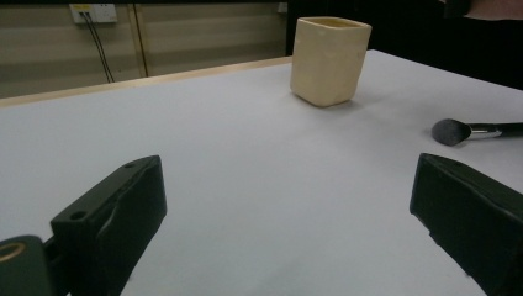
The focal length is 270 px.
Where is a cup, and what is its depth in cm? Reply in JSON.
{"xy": [329, 58], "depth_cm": 34.1}
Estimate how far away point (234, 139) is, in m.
0.303
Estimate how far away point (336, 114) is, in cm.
37.4
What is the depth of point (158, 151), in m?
0.279
